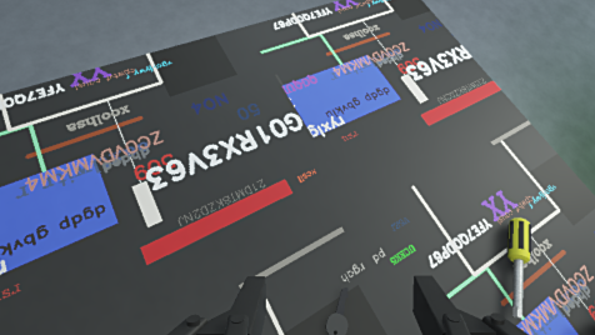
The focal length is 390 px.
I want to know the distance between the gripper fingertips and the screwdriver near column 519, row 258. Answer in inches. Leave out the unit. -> 14
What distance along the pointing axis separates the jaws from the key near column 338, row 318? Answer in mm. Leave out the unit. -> 210
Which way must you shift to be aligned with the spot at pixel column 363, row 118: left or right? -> right
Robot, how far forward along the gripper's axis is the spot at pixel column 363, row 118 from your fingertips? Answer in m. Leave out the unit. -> 0.36
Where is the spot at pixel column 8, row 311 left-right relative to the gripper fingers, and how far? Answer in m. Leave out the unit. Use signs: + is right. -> -0.28
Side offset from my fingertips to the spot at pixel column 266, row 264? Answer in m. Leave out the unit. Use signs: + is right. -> -0.06
